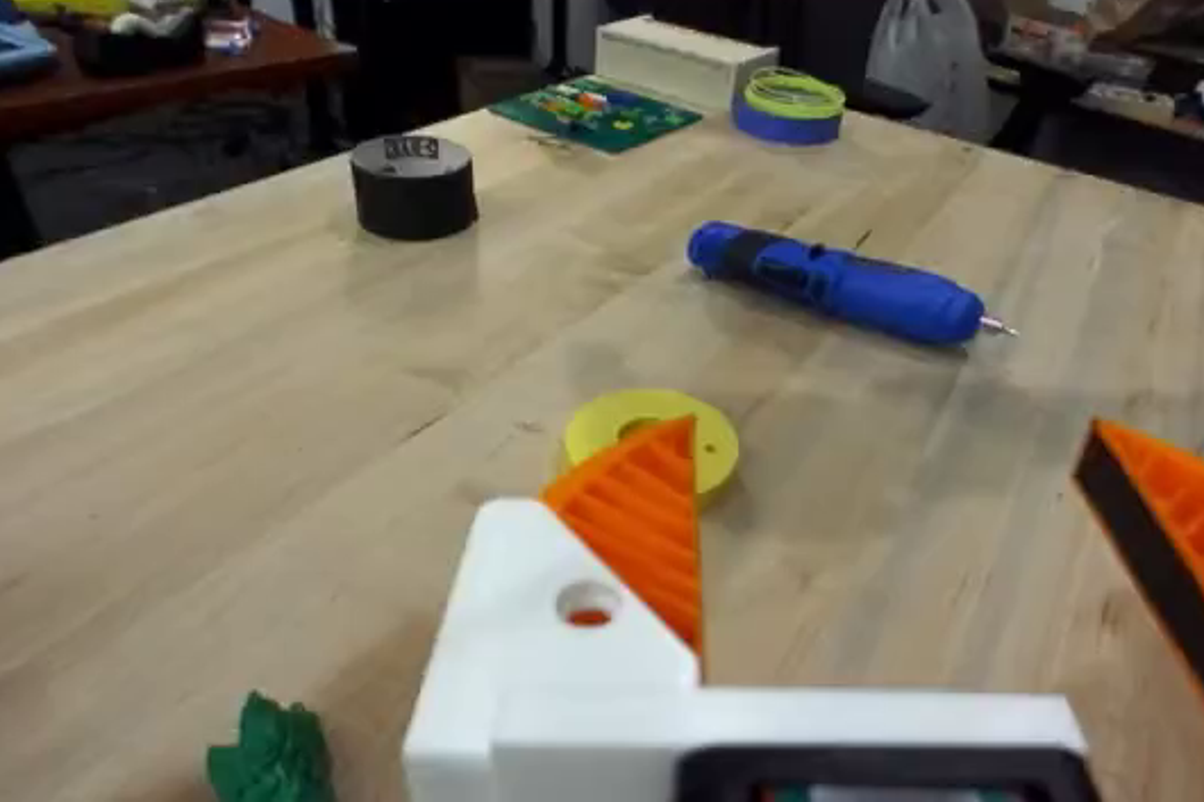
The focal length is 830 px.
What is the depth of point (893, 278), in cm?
54.7
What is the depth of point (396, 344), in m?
0.494
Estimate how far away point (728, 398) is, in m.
0.489
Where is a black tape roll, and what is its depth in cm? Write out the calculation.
Position in the image: (414, 182)
Endpoints: (355, 187), (473, 187)
Size in the image = 473 - 355 = 118 px
Actual size ≈ 8.1 cm
Distance from the camera = focal length × actual size / size in the image = 830 × 8.1 / 118 = 57.0 cm
